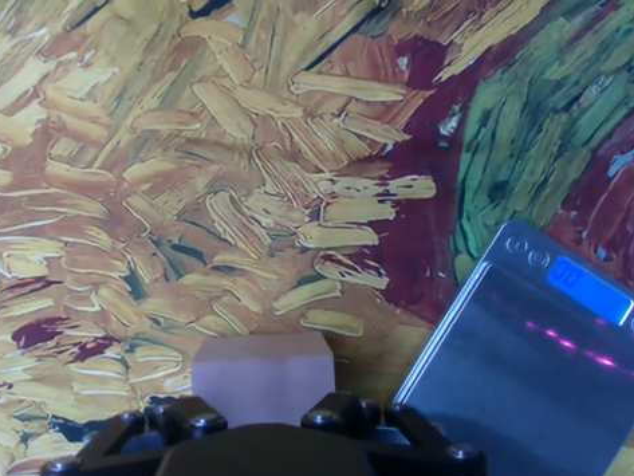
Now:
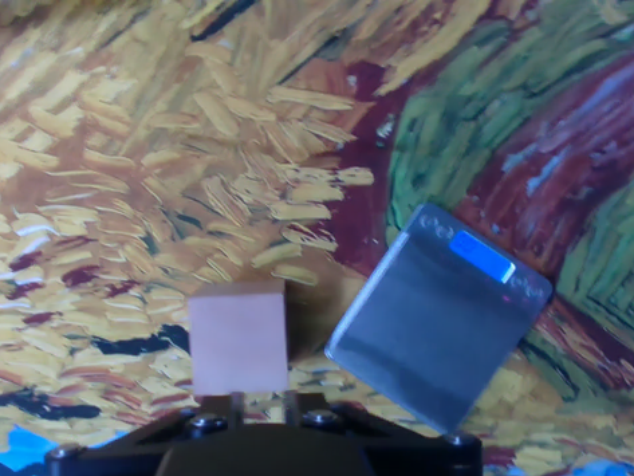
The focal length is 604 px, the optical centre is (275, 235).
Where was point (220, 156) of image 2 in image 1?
[229, 165]
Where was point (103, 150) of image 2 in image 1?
[72, 162]
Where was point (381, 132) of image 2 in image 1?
[444, 128]
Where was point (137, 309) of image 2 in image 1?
[115, 376]
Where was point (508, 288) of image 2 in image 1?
[628, 334]
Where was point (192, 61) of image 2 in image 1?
[191, 42]
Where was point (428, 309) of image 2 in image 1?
[521, 366]
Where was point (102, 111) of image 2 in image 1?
[71, 110]
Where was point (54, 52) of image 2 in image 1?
[10, 36]
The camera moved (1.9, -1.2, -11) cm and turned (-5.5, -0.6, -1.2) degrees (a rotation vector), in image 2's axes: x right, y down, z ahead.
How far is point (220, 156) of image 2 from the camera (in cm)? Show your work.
In image 1: (229, 165)
Lens distortion: small
With the camera's turn undone = (229, 165) rotated by (5.5, 0.6, 1.2) degrees = (237, 105)
Shift in y = 105 - 156 = -51 px
Pixels from centre = 105 - 235 = -130 px
Depth = (focal length · move down - pixels from centre · move ahead) / shift = (604 · (-1.2) - (-130) · (-11)) / (-51) = (-724.8 - 1430) / (-51) = -2154.8 / (-51) = 42.3 cm
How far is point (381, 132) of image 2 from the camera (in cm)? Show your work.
In image 1: (444, 128)
Lens distortion: small
With the camera's turn undone = (444, 128) rotated by (5.5, 0.6, 1.2) degrees = (457, 70)
Shift in x = 457 - 381 = 76 px
Pixels from centre = 457 - 275 = 182 px
Depth = (focal length · move right - pixels from centre · move ahead) / shift = (604 · 1.9 - 182 · (-11)) / 76 = (1147.6 - (-2002)) / 76 = 3149.6 / 76 = 41.4 cm
